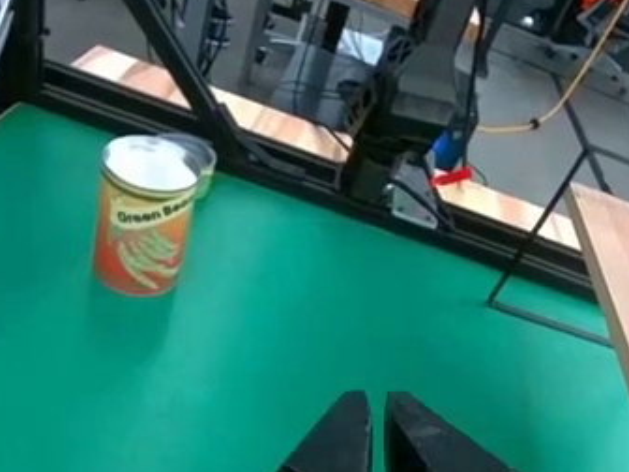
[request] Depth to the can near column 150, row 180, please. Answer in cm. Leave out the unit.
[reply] 40.5
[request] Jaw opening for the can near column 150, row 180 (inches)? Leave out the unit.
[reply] 2.4
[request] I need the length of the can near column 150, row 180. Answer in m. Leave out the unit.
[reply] 0.115
